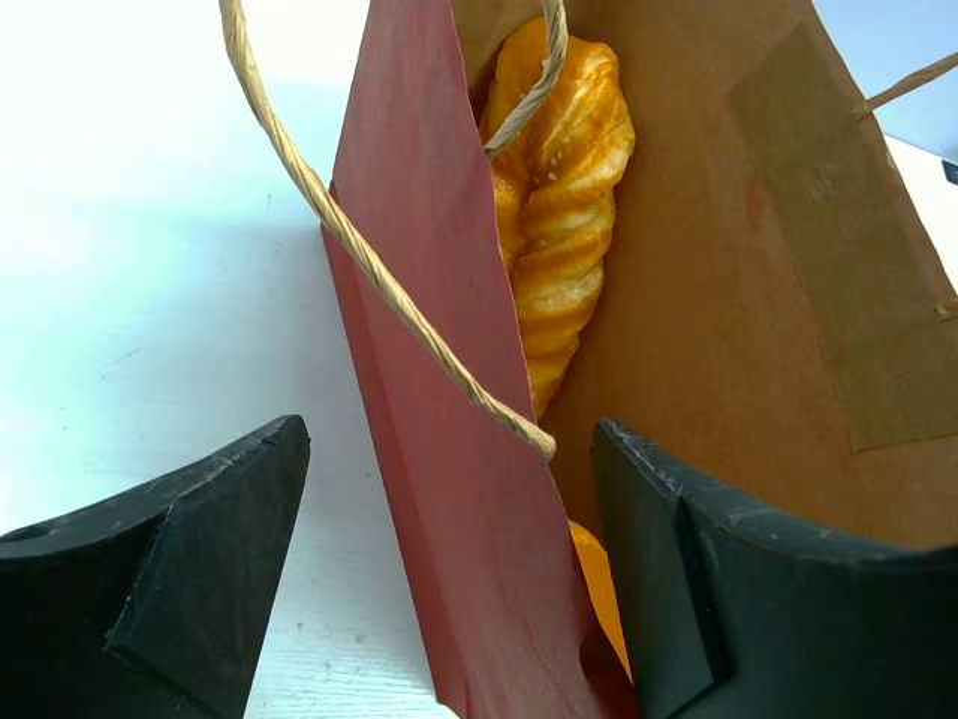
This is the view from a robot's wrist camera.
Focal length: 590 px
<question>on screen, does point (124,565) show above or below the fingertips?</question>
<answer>Below.</answer>
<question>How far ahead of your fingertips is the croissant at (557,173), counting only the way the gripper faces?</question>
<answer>17.3cm.</answer>
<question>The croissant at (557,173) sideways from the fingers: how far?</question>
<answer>4.8cm to the right.</answer>
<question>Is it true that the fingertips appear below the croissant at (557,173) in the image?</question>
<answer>Yes.</answer>
